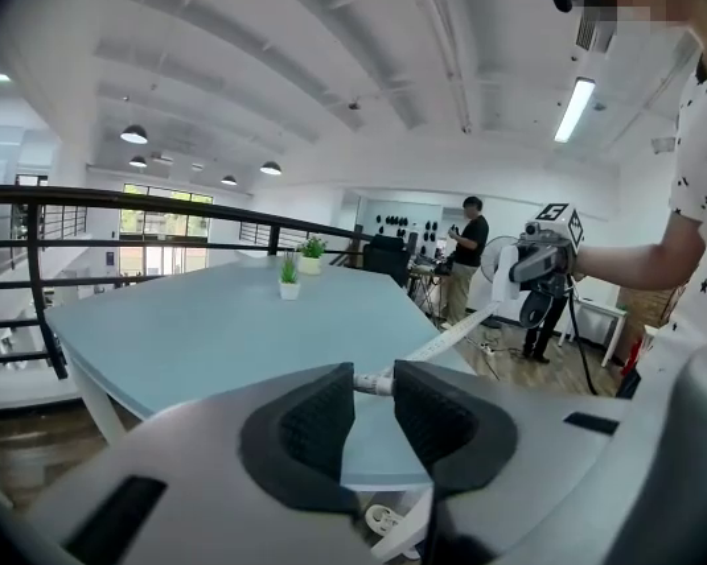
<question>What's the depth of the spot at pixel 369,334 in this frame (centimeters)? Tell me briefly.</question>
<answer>The distance between the lens and the spot at pixel 369,334 is 42.7 cm.</answer>
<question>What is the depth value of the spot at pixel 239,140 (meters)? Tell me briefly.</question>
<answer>Measured from the camera, the spot at pixel 239,140 is 4.307 m away.</answer>
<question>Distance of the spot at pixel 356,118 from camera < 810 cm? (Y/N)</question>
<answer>Y</answer>
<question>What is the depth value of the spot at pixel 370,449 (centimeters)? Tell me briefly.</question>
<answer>The estimated depth of the spot at pixel 370,449 from the camera is 16.7 cm.</answer>
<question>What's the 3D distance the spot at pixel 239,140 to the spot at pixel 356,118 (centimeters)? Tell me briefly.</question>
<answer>Straight-line distance, the spot at pixel 239,140 to the spot at pixel 356,118: 321.6 cm.</answer>
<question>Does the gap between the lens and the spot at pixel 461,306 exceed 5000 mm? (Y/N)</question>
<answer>N</answer>
